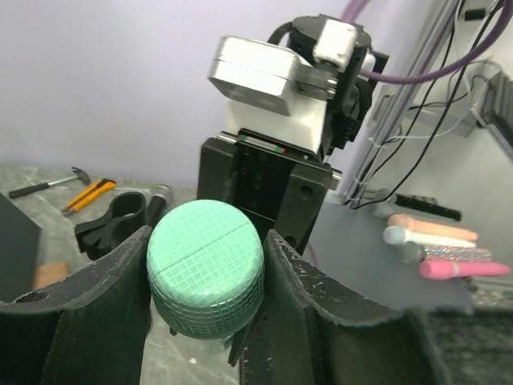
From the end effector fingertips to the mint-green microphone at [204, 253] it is 0.041 meters.
